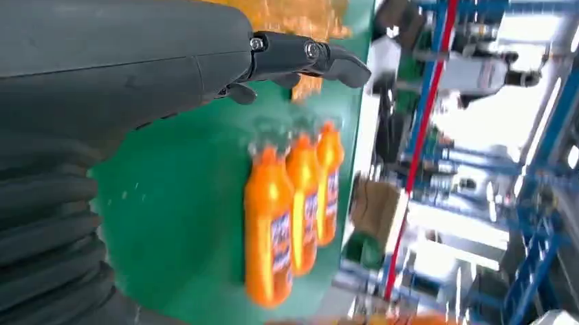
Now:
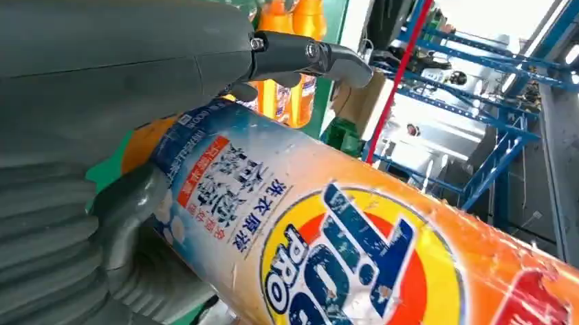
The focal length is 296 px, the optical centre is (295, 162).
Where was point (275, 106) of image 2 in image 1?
[303, 226]
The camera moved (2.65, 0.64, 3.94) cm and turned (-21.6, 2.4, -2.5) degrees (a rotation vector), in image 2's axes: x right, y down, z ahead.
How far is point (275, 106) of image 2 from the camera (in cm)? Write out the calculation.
In image 1: (303, 226)
Lens distortion: small
With the camera's turn undone = (303, 226) rotated by (21.6, -2.4, 2.5) degrees = (290, 113)
Parallax in x = 290 - 275 = 15 px
Pixels from centre = 290 - 295 = -5 px
Depth = (focal length * move right - pixels from centre * move ahead) / parallax = (296 * 2.65 - (-5) * 3.94) / 15 = (784.4 - (-19.7)) / 15 = 804.1 / 15 = 53.6 cm
